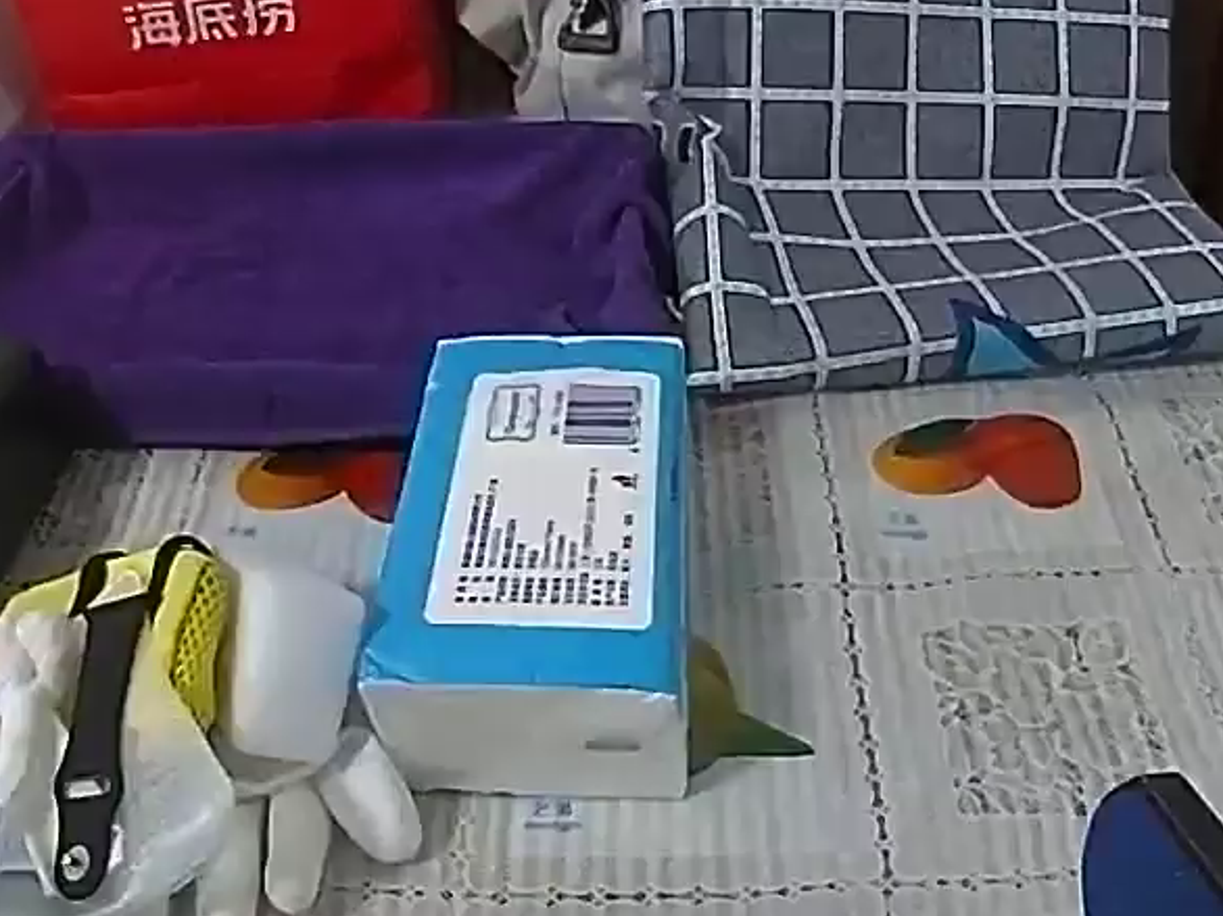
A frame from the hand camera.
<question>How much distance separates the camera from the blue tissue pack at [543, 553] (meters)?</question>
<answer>0.376</answer>
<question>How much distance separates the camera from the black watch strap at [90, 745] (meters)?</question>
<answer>0.342</answer>
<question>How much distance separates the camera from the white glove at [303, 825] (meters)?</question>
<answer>0.353</answer>
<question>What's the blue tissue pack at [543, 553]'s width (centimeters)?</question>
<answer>9.1</answer>
